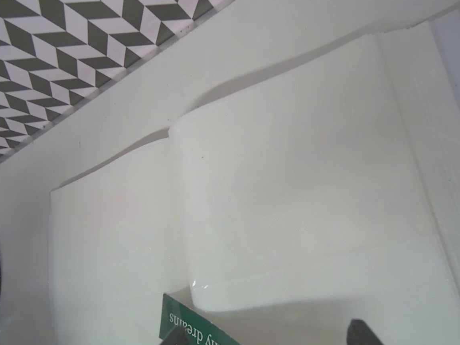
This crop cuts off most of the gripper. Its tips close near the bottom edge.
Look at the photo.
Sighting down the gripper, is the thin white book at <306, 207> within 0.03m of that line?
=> No
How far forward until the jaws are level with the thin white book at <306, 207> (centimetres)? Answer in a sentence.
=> The gripper's remaining advance to be level with the thin white book at <306, 207> is 9.4cm.
